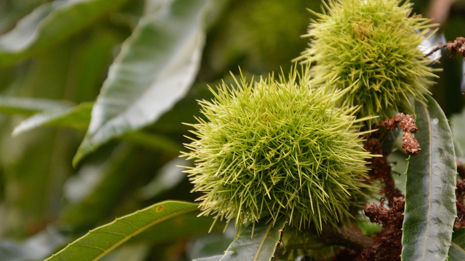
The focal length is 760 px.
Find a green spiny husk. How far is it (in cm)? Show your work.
Location: (278, 154)
Edge pixels: (185, 144), (366, 169)
Size in pixels = √((366 − 185)² + (169 − 144)²) = 183 px
Real size ≈ 5.9 cm
Depth = focal length × real size / size in pixels = 760 × 5.9 / 183 = 24.5 cm
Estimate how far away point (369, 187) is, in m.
0.26
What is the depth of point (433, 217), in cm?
23.4
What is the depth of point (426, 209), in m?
0.24
